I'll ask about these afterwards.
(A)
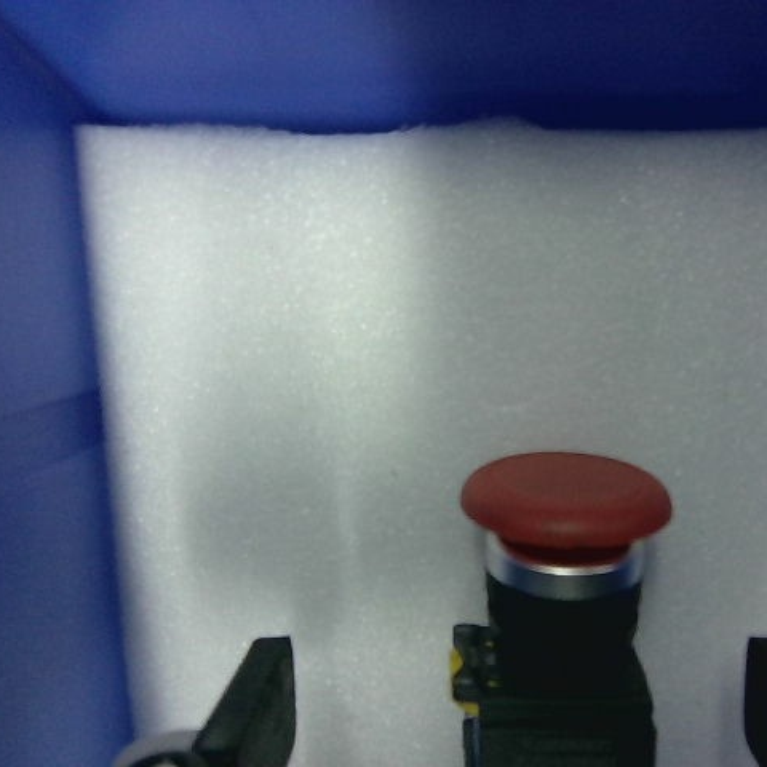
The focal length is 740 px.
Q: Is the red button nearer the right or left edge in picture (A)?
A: right
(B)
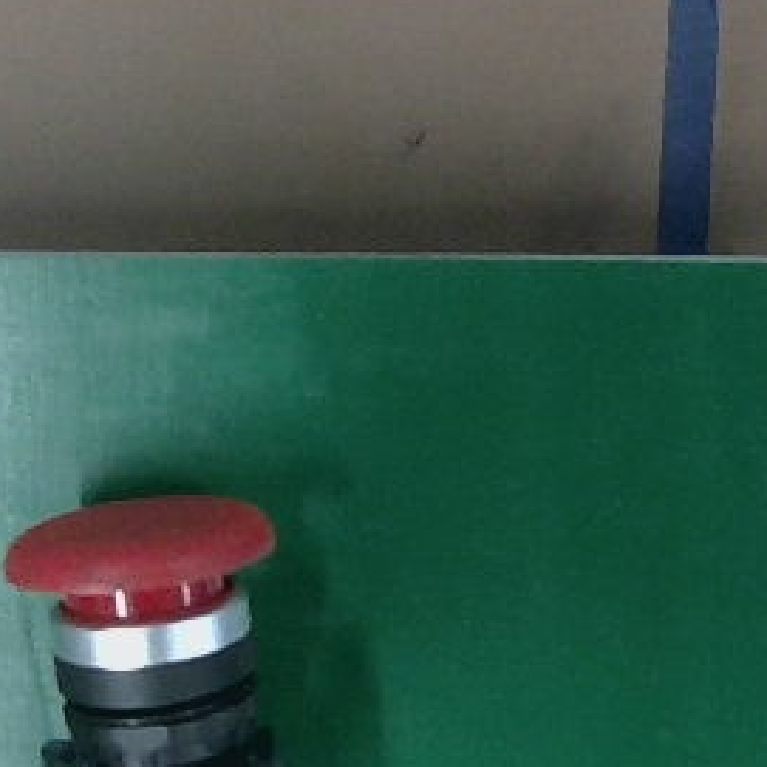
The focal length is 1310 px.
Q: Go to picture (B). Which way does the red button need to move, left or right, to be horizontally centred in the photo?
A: right
